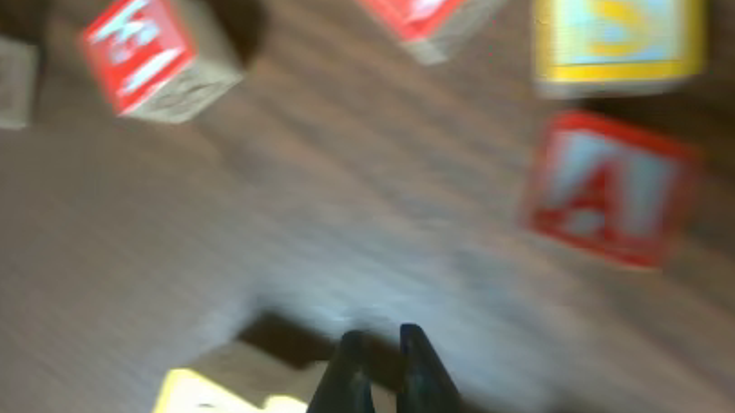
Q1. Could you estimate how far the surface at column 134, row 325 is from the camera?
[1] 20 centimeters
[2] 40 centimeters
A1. [1]

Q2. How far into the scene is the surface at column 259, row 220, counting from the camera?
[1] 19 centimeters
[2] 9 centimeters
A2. [1]

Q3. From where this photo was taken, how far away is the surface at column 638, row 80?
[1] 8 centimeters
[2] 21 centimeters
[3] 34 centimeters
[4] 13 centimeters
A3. [4]

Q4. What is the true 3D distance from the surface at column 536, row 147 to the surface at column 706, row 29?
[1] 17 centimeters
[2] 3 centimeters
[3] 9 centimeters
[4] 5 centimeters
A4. [4]

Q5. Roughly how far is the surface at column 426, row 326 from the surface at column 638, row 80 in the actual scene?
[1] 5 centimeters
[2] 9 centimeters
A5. [2]

